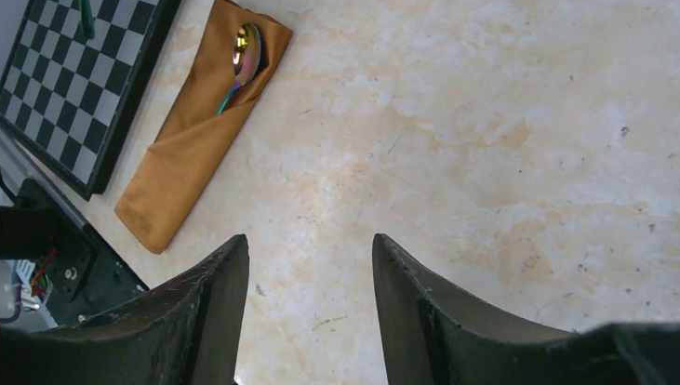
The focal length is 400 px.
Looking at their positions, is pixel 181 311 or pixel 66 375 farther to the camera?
pixel 181 311

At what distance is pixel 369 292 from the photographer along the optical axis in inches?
11.65

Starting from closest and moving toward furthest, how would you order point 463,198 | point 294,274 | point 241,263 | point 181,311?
point 181,311 < point 241,263 < point 463,198 < point 294,274

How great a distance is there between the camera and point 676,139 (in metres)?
0.228

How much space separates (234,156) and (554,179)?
26.0 centimetres

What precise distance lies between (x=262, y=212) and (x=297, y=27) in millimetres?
168

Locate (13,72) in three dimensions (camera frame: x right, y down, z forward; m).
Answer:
(-0.475, -0.175, 0.555)

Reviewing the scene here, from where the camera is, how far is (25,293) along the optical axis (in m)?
0.492

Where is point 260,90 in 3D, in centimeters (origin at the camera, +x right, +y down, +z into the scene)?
(-7.2, -9.2, 36.1)

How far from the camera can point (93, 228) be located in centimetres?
45.8

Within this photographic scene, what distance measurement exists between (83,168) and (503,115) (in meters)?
0.441

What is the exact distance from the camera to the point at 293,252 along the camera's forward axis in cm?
32.9

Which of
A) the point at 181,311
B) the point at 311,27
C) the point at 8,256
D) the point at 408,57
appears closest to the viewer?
the point at 181,311

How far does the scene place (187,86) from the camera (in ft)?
1.286

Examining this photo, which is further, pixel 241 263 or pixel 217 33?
pixel 217 33

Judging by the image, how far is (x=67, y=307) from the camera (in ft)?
1.471

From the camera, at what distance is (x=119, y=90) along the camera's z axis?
433mm

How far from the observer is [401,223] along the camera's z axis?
0.956ft

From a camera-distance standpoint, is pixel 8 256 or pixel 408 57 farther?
pixel 8 256

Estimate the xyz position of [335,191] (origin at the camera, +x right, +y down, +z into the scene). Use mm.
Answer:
(-4, -1, 319)

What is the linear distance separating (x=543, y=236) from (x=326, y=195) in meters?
0.155

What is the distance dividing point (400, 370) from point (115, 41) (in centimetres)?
49.2

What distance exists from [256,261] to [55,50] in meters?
0.424
